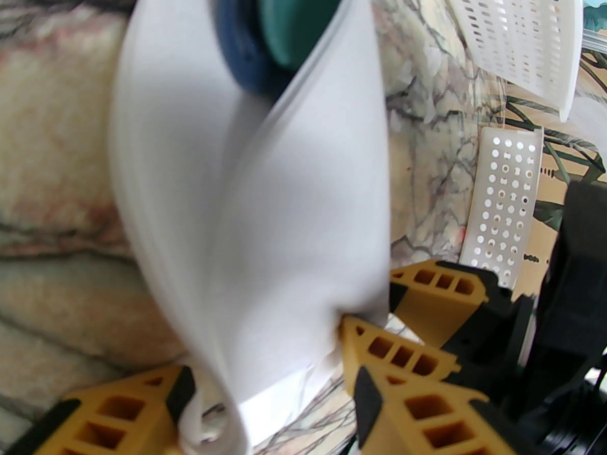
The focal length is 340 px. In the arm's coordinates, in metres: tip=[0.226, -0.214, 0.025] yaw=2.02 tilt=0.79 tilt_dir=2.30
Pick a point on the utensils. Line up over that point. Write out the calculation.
Utensils: pixel (298, 12)
Where the gripper would land: (224, 347)
Gap right in the image: about 0.016 m
Gap up in the image: about 0.098 m
Image right, in the arm's axes = (cos(yaw), sin(yaw)) = (cos(2.02), sin(2.02)) = (-0.434, 0.901)
Image up, in the arm's axes = (-sin(yaw), cos(yaw)) = (-0.901, -0.434)
Move = gap right * image right + gap up * image up = 0.016 * (-0.434, 0.901) + 0.098 * (-0.901, -0.434) = (-0.095, -0.028) m
New position = tip + move = (0.226, -0.214) + (-0.095, -0.028) = (0.131, -0.242) m
Distance to move = sqrt((-0.095)^2 + (-0.028)^2) = 0.099 m
Lined up before the move (within 0.02 m)? 0.099 >= 0.02, so no
